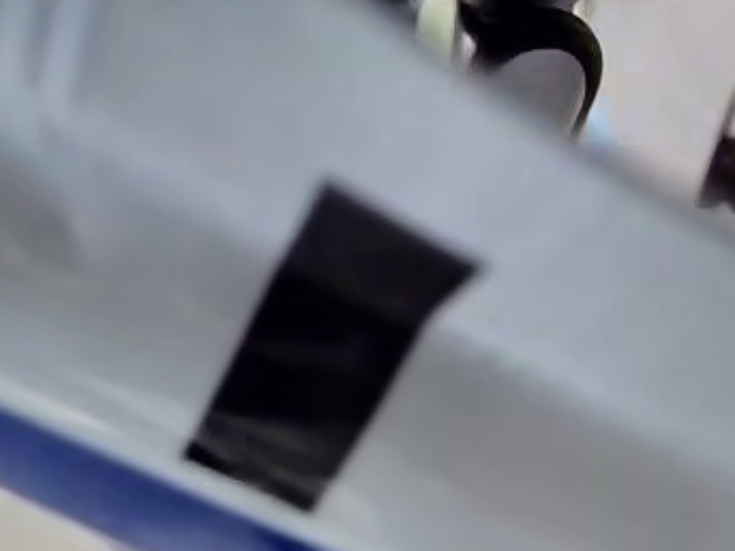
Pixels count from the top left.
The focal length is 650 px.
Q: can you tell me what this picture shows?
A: a blurry close-up of a smooth pale grey surface with a black tape-like strip on it, a blue band at the lower left and a curved black object at the top.
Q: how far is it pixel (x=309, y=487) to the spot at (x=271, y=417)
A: approximately 0.4 inches
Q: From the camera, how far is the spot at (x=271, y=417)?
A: approximately 2.3 inches
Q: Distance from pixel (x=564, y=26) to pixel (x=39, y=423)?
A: approximately 3.4 inches
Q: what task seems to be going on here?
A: it's hard to tell, since the view is a blurry close-up and no clear action is visible.
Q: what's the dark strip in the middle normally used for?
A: it looks like a piece of tape, which is normally used to stick, hold or mark things.
